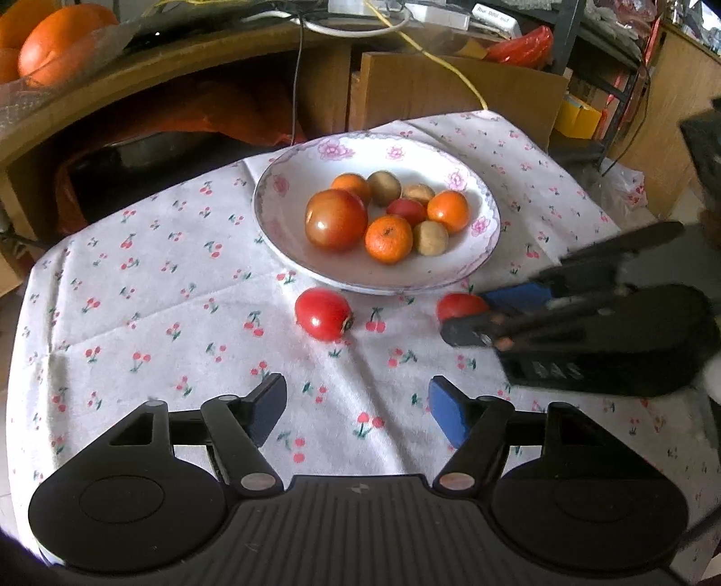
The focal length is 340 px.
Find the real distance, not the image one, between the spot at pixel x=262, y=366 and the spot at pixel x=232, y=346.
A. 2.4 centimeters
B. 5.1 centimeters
A.

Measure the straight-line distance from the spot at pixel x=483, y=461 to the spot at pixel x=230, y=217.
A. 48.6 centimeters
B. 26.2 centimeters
B.

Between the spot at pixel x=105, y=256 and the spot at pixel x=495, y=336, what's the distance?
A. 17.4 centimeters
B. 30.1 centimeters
B.

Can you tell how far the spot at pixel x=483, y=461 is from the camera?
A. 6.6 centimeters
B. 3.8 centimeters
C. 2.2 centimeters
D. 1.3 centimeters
A.

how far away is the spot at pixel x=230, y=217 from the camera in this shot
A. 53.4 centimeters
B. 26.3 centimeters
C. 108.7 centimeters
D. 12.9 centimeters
B.

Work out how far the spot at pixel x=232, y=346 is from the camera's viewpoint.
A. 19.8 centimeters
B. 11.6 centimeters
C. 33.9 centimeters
A.

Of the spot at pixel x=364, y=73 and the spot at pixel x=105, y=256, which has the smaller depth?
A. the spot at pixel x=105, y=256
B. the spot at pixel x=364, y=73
A.

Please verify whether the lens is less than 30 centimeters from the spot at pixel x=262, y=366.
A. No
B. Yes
B.

